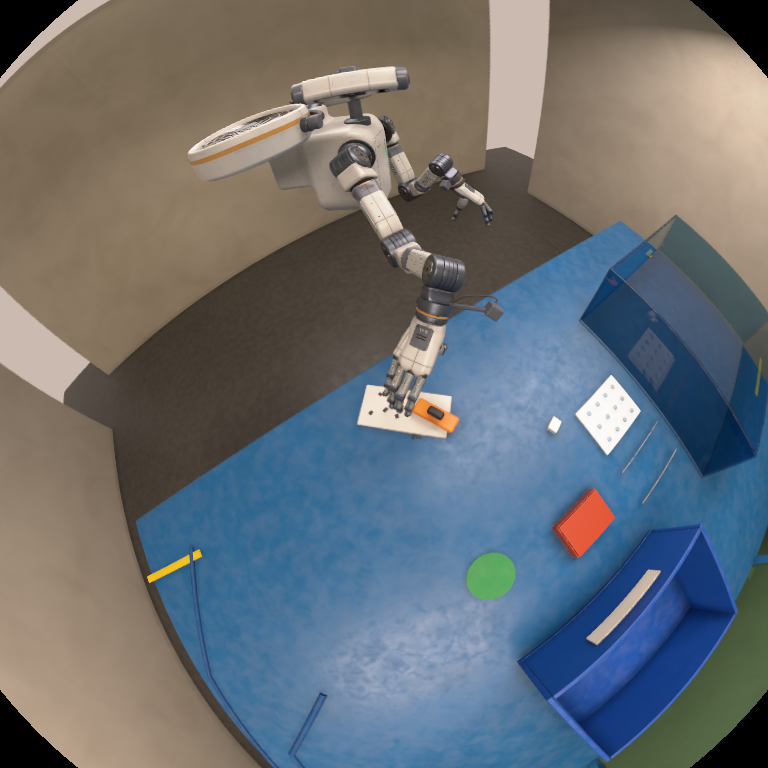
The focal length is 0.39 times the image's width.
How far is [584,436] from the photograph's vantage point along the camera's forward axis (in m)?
0.693

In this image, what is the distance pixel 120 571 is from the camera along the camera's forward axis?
3.550 ft

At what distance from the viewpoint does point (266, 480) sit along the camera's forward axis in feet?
2.449

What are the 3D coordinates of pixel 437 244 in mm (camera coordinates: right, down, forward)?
(430, -1121, 2174)

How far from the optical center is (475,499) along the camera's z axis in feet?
2.194

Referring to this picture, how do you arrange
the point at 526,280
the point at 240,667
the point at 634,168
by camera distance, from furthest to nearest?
the point at 634,168
the point at 526,280
the point at 240,667

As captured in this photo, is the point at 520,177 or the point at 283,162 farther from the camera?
the point at 520,177

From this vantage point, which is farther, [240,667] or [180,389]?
[180,389]

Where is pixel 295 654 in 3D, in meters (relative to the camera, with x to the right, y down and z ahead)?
(-0.231, 0.707, 0.519)

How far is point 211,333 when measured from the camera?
6.707ft

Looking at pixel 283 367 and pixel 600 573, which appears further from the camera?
pixel 283 367

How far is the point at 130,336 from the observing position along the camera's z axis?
2008mm

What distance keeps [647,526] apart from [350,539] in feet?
2.793

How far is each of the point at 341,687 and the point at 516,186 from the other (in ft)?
13.142

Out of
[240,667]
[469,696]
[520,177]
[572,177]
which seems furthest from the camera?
[520,177]

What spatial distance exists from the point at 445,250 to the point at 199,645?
266.3 cm

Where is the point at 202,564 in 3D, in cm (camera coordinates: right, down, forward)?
(-53.5, 53.2, 64.3)

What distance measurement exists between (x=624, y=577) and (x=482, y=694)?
1.533 ft

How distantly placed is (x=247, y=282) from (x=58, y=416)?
6.337 ft

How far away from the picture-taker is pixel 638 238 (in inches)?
41.47

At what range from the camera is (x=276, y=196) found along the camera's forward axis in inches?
78.12

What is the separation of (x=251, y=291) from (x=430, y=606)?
2.398 metres

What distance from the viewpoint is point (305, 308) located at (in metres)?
2.011
